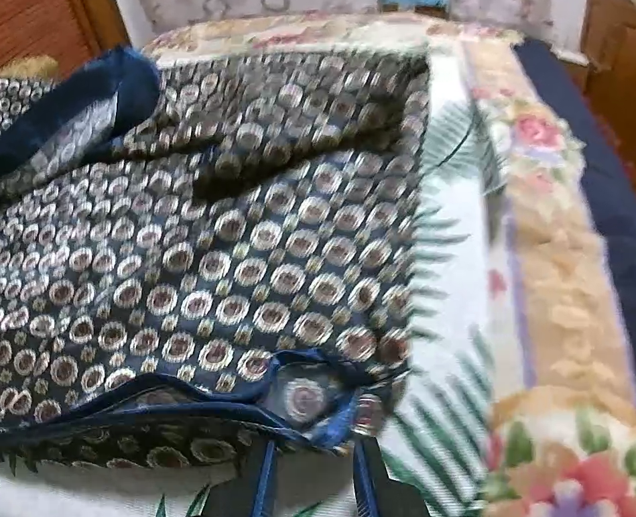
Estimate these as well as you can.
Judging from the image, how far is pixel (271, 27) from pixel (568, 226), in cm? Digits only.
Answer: 126
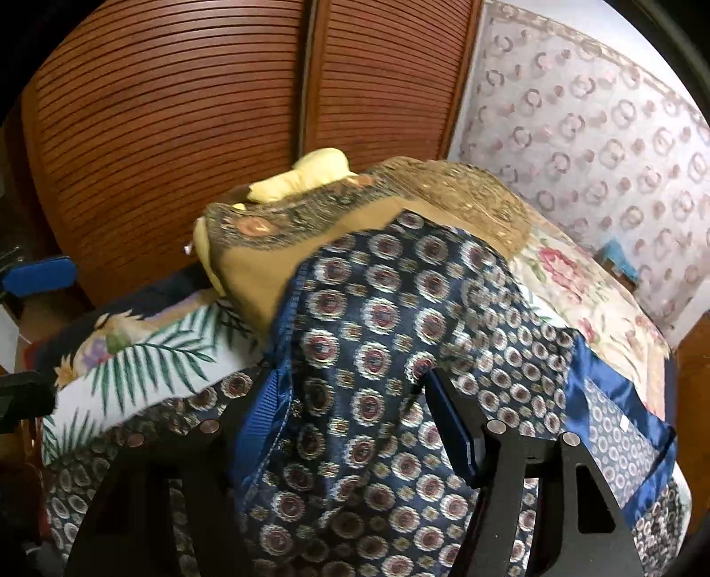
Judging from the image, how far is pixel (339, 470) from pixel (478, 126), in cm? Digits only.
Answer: 227
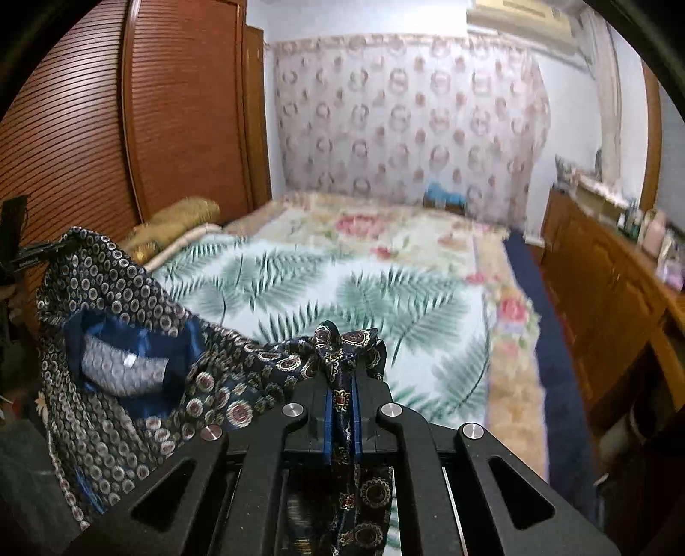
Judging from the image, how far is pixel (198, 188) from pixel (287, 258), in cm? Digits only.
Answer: 94
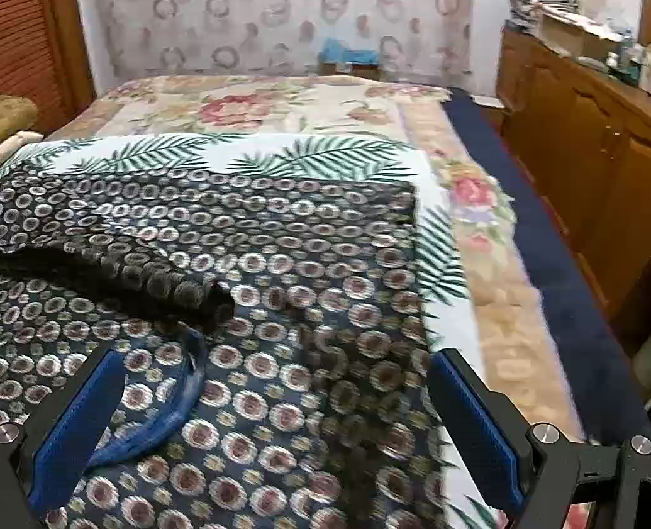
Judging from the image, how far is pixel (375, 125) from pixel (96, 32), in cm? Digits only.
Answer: 192
